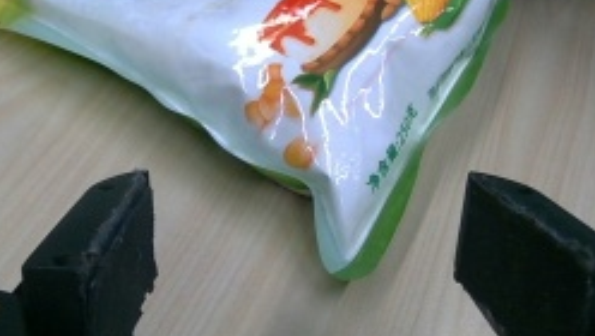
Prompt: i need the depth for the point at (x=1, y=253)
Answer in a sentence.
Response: From where the picture was taken, the point at (x=1, y=253) is about 152mm away.

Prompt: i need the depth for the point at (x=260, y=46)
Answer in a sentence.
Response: From where the picture was taken, the point at (x=260, y=46) is about 169mm away.

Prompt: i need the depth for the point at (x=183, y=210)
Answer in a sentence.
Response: From where the picture was taken, the point at (x=183, y=210) is about 171mm away.

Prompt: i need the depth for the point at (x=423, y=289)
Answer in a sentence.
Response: From where the picture was taken, the point at (x=423, y=289) is about 165mm away.

